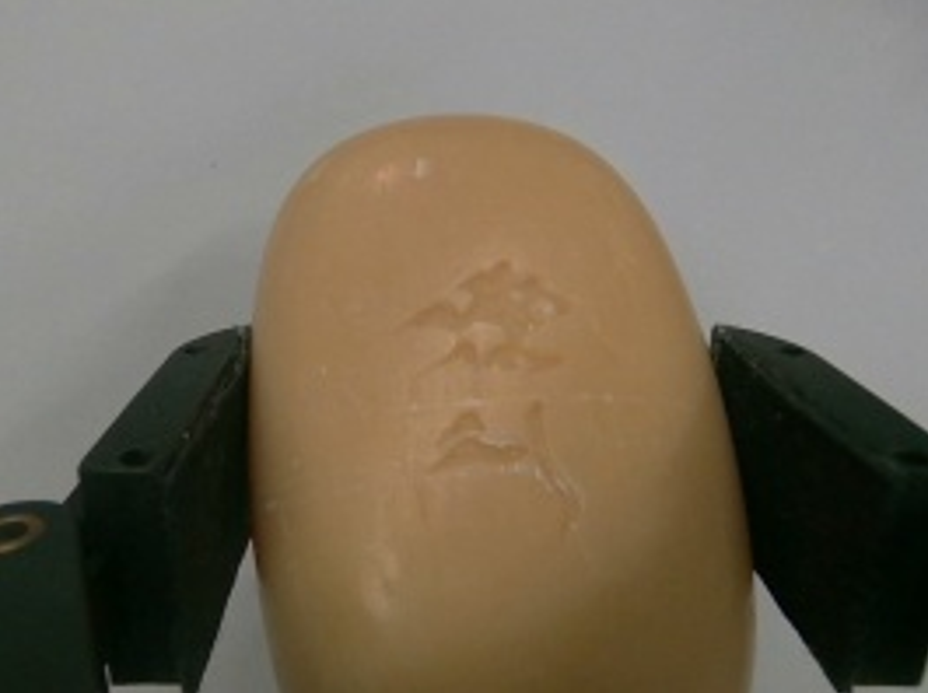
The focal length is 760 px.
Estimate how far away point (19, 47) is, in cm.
19.7
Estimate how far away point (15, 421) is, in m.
0.15
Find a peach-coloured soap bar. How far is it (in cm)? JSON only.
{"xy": [502, 537], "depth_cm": 7.4}
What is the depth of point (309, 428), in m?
0.08
